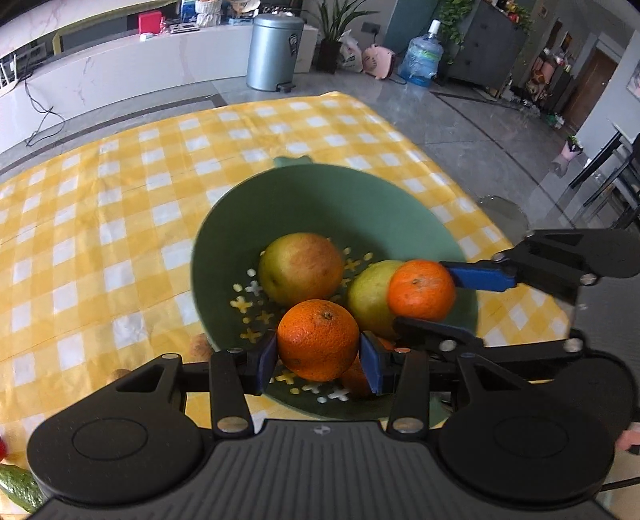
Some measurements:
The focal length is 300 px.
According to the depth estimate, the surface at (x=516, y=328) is 286 mm from the camera.
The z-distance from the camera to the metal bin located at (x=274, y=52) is 1128 mm.
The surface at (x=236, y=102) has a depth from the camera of 1183 mm.
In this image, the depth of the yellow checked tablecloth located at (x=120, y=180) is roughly 282 mm.
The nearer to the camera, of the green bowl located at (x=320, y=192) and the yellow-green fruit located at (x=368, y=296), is the yellow-green fruit.
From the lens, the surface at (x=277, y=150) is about 361 mm away.
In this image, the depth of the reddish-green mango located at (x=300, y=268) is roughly 203 mm.
